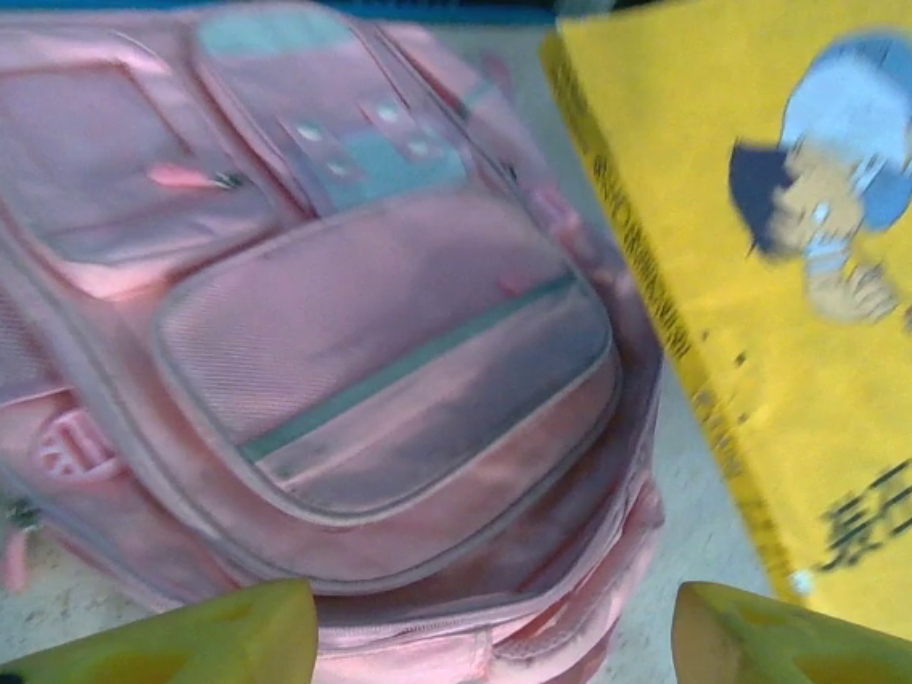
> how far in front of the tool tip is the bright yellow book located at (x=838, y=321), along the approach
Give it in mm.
Approximately 86 millimetres.
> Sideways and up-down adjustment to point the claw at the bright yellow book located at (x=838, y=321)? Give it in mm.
89 millimetres right and 14 millimetres up in the gripper frame.
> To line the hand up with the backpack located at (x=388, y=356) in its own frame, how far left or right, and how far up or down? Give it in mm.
The alignment correction needed for the backpack located at (x=388, y=356) in the gripper's frame is 49 millimetres left and 47 millimetres down.
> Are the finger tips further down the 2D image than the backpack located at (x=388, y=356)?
Yes.
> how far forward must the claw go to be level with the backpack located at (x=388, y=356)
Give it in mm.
196 millimetres or so.
